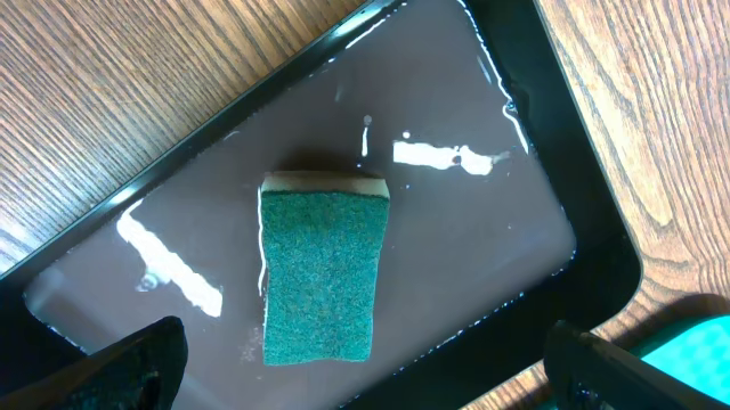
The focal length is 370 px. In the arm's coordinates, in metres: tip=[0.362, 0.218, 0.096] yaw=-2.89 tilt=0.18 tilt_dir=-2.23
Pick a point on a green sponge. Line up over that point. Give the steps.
Green sponge: pixel (323, 208)
Spot straight below the gripper: (341, 232)
Offset right in the picture ≈ -0.008 m
Offset up in the picture ≈ 0.010 m
Picture right, in the arm's axes = (cos(yaw), sin(yaw)) = (cos(-2.89), sin(-2.89)) = (-0.969, -0.249)
Picture up, in the arm's axes = (-sin(yaw), cos(yaw)) = (0.249, -0.969)
Move = offset right * picture right + offset up * picture up = -0.008 * (-0.969, -0.249) + 0.010 * (0.249, -0.969) = (0.010, -0.008) m
Target = tip + move = (0.362, 0.218) + (0.010, -0.008) = (0.372, 0.210) m
Length of the move = sqrt(0.010^2 + (-0.008)^2) = 0.013 m
Already lined up (within 0.02 m)? 0.013 < 0.02, so yes
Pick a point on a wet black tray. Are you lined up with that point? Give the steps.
Wet black tray: pixel (582, 295)
Spot straight below the gripper: (341, 232)
Offset right in the picture ≈ 0.130 m
Offset up in the picture ≈ -0.048 m
Picture right, in the arm's axes = (cos(yaw), sin(yaw)) = (cos(-2.89), sin(-2.89)) = (-0.969, -0.249)
Picture up, in the arm's axes = (-sin(yaw), cos(yaw)) = (0.249, -0.969)
Move = offset right * picture right + offset up * picture up = 0.130 * (-0.969, -0.249) + (-0.048) * (0.249, -0.969) = (-0.138, 0.014) m
Target = tip + move = (0.362, 0.218) + (-0.138, 0.014) = (0.224, 0.232) m
Length of the move = sqrt((-0.138)^2 + 0.014^2) = 0.139 m
Lined up (within 0.02 m)? 0.139 >= 0.02, so no
